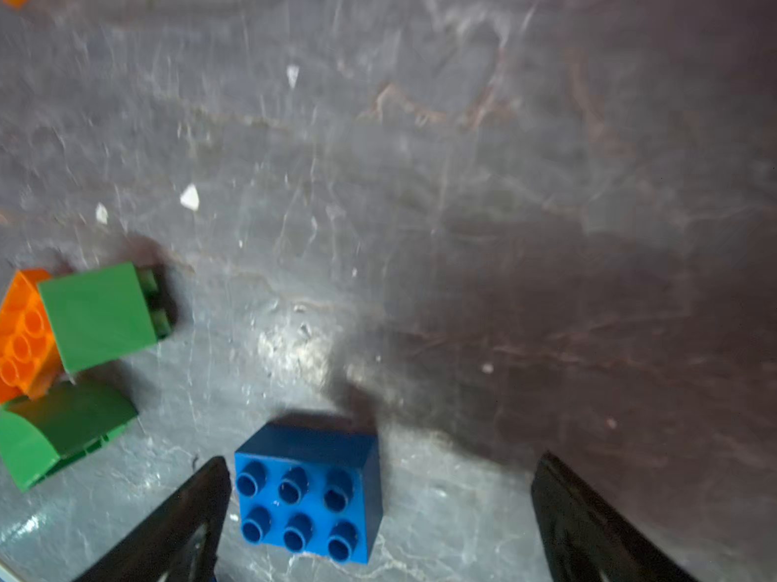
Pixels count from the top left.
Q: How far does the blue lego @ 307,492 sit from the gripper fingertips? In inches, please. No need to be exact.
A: The blue lego @ 307,492 is 1 in away.
